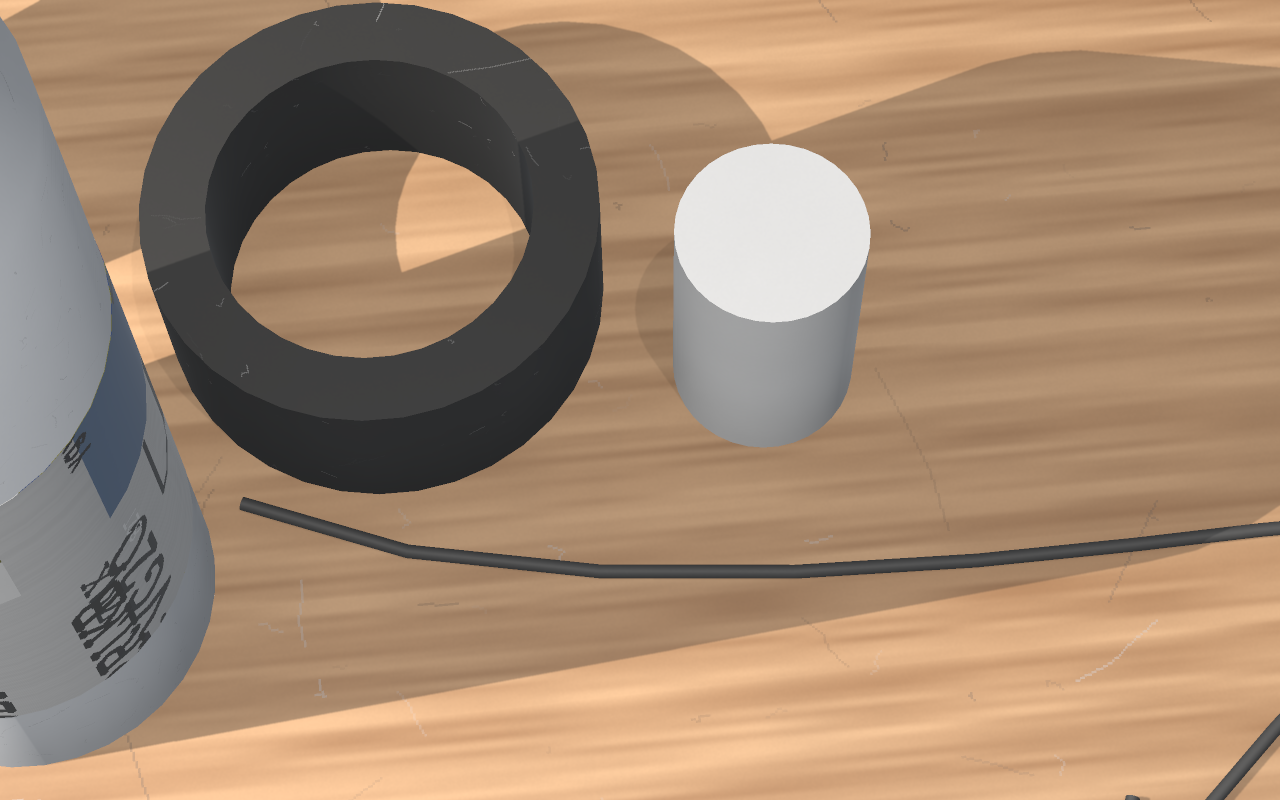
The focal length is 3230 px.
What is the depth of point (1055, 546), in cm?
76.1
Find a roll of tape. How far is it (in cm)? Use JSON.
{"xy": [320, 118], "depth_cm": 78.1}
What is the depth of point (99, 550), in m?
0.657
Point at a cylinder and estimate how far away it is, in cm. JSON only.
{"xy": [767, 293], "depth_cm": 70.6}
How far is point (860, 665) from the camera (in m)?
0.754
